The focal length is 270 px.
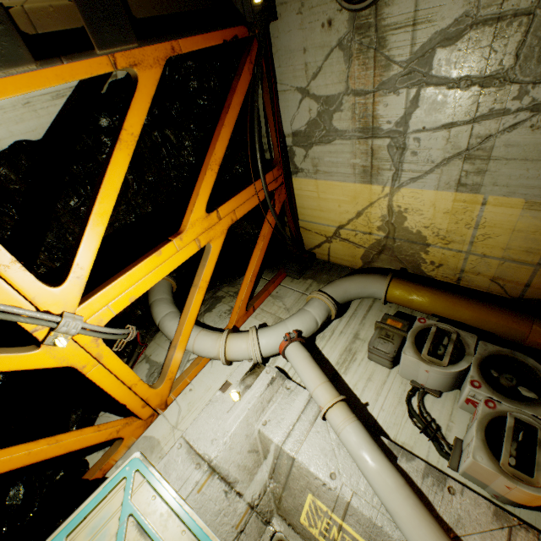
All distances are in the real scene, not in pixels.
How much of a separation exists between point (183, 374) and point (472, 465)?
4.34 meters

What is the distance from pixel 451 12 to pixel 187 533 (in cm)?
647

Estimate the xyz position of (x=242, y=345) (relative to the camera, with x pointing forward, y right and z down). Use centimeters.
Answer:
(455, -48, 126)

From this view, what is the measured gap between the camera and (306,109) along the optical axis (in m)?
4.66

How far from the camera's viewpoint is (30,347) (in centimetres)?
303

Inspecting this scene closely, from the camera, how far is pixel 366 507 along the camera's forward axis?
3.05m

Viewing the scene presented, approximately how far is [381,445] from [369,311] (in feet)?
8.10

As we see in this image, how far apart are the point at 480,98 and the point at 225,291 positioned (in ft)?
18.7

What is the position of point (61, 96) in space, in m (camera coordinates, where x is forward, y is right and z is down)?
(3.66, -2.83, -2.35)

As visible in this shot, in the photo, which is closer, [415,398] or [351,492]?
[351,492]

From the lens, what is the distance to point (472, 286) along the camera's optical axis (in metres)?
4.82

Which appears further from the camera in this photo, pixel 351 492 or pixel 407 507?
pixel 351 492

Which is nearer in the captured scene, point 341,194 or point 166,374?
point 166,374

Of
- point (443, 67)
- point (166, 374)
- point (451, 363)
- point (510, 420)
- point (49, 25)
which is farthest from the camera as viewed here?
point (166, 374)

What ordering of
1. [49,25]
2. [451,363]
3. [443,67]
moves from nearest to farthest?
[49,25]
[443,67]
[451,363]

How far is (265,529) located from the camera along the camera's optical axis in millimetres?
3484

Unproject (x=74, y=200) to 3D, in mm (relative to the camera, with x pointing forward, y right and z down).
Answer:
(4254, -3077, -1097)

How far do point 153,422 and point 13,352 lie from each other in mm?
2565

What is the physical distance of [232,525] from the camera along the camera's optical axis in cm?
340

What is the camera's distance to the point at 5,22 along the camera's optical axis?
2158mm

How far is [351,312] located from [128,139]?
4.67 meters

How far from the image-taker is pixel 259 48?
4.15 m

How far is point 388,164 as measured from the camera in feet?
14.4
